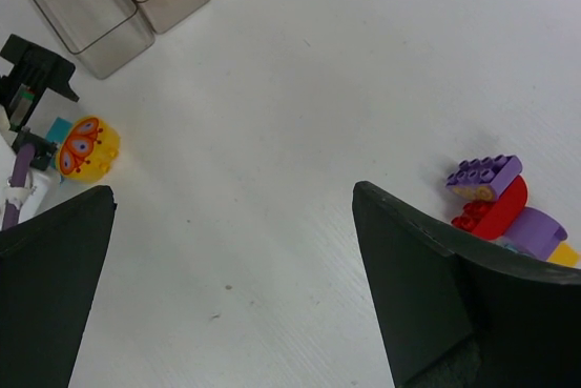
Was the camera aimed too far left to have the purple brick at (535, 235) centred? Format: JSON
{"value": "yes"}

Ignoring the half of the frame that the purple-on-red lego at (479, 180) is missing from, which half remains to look at, left or right? Format: JSON
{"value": "right"}

